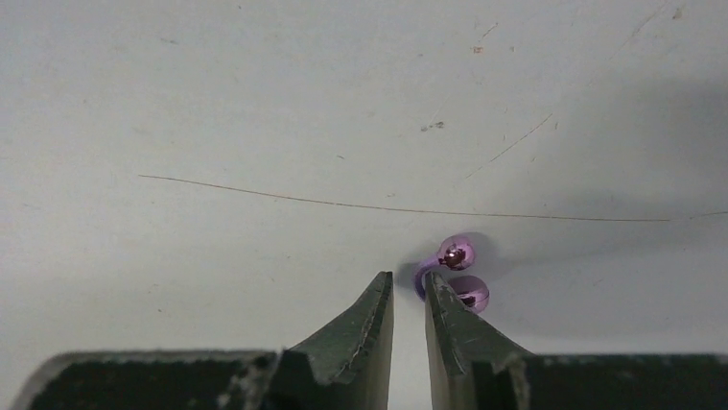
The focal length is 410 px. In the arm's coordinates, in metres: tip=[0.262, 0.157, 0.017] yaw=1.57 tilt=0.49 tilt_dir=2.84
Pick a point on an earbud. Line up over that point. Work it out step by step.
Earbud: at (453, 256)
Going straight down, the gripper lands at: (406, 271)
Gap right in the image ~ 0.017 m
Gap up in the image ~ 0.007 m
Image right, in the arm's axes = (cos(yaw), sin(yaw)) = (cos(1.57), sin(1.57)) = (0.001, 1.000)
Image up, in the arm's axes = (-sin(yaw), cos(yaw)) = (-1.000, 0.001)
Move = gap right * image right + gap up * image up = 0.017 * (0.001, 1.000) + 0.007 * (-1.000, 0.001) = (-0.007, 0.017) m
Goal = tip + move = (0.262, 0.157) + (-0.007, 0.017) = (0.255, 0.174) m
Length of the move = sqrt((-0.007)**2 + 0.017**2) = 0.018 m
Lined up to begin with (within 0.02 m)? 0.018 < 0.02, so yes
